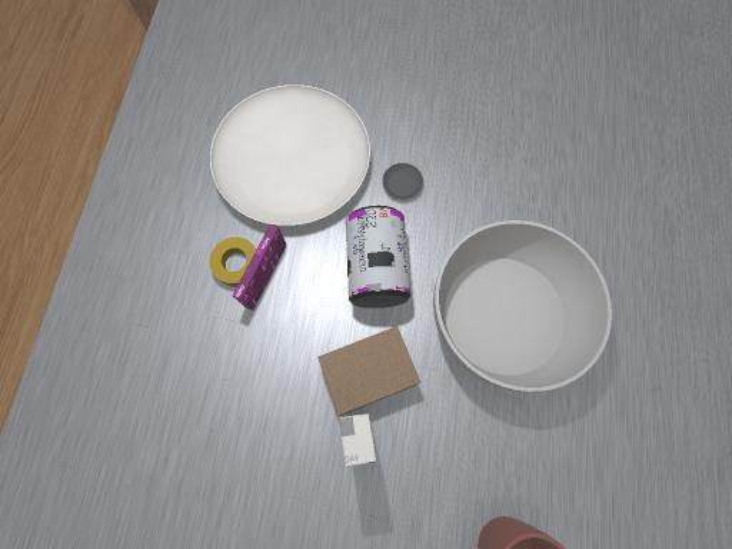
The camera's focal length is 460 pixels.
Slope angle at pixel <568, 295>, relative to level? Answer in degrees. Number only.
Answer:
63
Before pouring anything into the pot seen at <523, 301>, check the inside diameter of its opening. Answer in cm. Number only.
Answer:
18.4
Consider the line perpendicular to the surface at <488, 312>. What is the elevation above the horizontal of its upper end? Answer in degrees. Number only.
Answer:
90
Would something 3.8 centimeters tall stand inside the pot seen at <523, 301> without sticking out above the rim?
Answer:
yes
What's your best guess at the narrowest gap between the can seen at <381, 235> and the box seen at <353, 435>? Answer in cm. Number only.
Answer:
12.6
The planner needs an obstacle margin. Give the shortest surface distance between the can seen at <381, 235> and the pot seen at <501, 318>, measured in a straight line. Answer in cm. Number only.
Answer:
2.7
